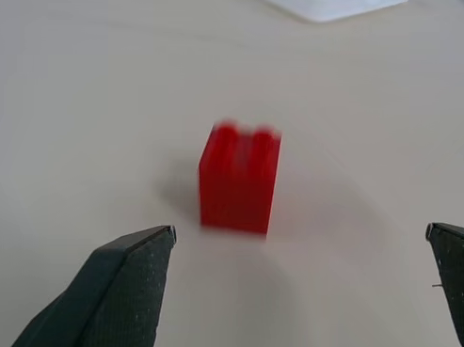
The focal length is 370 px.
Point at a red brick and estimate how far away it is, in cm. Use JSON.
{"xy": [239, 179], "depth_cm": 14.8}
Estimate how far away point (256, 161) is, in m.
0.153
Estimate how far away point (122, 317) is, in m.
0.070
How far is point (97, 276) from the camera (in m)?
0.067
